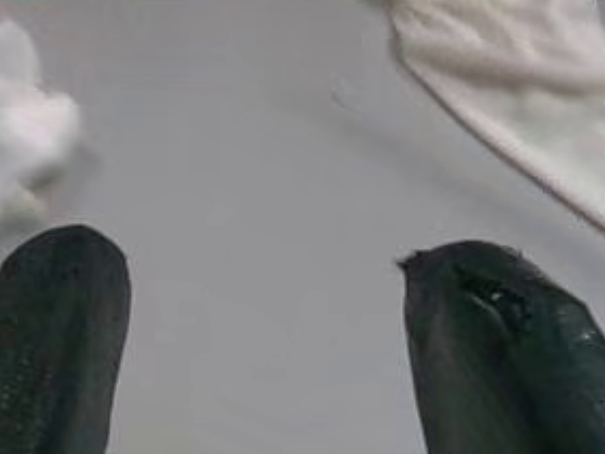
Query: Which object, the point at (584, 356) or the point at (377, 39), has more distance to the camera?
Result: The point at (377, 39).
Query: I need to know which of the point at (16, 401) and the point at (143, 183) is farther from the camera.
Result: The point at (143, 183).
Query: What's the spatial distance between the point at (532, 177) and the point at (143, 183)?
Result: About 16.9 cm.
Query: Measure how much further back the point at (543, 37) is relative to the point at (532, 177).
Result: About 9.8 cm.
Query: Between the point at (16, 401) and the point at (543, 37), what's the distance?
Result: About 47.1 cm.
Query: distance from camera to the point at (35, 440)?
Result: About 6.2 cm.
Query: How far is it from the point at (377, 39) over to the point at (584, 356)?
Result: About 49.4 cm.
